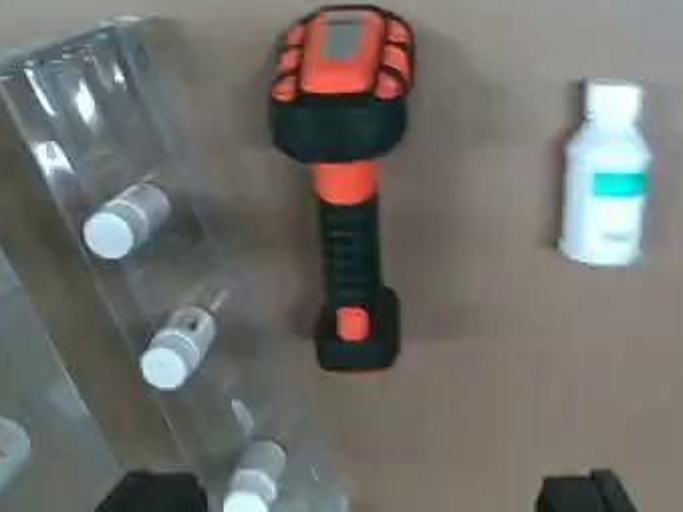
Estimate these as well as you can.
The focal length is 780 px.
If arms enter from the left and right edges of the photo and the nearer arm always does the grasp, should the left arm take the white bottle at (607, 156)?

no

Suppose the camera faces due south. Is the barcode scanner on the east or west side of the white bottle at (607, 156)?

east

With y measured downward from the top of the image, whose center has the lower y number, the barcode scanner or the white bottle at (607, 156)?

the barcode scanner

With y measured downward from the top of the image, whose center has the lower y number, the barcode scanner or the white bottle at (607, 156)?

the barcode scanner

